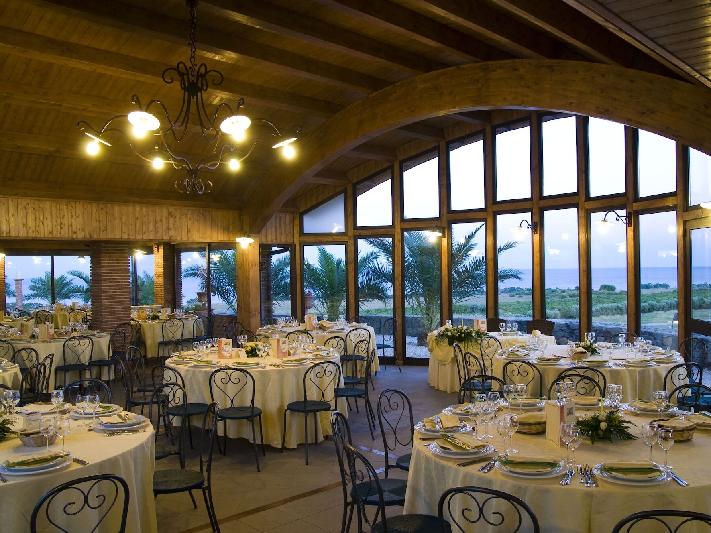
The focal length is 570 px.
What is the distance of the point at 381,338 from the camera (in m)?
11.7

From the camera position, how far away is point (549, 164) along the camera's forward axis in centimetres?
974

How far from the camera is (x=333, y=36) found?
6472mm

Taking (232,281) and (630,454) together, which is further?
(232,281)

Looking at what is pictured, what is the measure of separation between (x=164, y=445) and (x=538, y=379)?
167 inches

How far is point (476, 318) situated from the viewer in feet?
35.2

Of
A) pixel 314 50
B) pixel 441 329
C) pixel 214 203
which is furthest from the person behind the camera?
pixel 214 203

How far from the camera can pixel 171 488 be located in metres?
3.79

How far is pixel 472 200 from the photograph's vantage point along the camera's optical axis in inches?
421

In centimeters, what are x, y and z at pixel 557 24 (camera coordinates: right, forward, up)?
(184, 514, 221)

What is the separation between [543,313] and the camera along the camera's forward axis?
9937 mm

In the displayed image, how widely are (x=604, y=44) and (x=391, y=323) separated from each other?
23.2ft

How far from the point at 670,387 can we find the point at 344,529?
4.19 meters

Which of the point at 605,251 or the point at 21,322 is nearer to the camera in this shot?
the point at 605,251

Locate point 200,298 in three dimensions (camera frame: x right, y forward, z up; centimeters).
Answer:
(-362, 1343, -74)

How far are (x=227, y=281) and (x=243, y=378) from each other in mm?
7024

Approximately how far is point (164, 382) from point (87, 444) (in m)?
3.75

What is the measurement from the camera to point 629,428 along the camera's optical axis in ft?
11.2

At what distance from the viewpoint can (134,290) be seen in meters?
15.8

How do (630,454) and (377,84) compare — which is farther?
(377,84)

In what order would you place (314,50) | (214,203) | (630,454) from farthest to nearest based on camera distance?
1. (214,203)
2. (314,50)
3. (630,454)

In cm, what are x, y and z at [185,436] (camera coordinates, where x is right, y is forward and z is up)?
(-196, 665, -196)

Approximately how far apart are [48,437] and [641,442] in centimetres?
351
